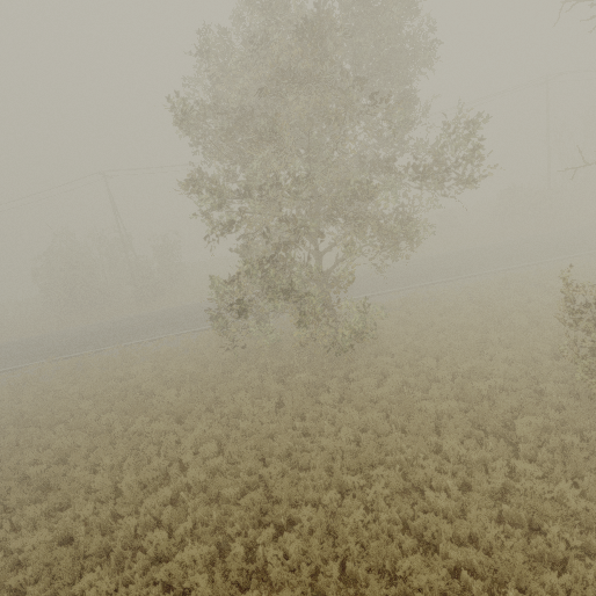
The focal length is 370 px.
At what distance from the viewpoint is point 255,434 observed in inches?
465

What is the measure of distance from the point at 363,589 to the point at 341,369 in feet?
27.6

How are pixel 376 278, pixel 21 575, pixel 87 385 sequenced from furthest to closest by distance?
pixel 376 278 → pixel 87 385 → pixel 21 575

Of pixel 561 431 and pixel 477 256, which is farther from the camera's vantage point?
pixel 477 256

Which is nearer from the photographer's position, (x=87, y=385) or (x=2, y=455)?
(x=2, y=455)

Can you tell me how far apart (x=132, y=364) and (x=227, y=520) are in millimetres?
13253

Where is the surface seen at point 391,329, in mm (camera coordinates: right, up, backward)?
(4445, -1609, -18377)

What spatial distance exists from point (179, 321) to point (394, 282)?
48.1 feet

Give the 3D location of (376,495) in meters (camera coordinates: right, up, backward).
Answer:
(1.86, -4.80, -8.97)

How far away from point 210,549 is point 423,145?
14.9m

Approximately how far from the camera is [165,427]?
12355 millimetres

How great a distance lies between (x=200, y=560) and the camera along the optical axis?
748 cm

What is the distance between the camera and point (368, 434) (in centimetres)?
1064

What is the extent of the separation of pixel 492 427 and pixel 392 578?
17.0 ft

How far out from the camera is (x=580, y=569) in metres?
6.49

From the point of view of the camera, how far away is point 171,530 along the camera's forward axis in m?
8.74

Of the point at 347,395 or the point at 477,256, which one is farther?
the point at 477,256

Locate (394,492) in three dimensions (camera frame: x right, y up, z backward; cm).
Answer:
(224, -459, -877)

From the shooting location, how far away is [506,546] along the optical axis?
7139 millimetres

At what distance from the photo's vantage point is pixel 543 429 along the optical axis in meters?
10.2

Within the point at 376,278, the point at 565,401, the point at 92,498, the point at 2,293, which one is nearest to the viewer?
the point at 92,498
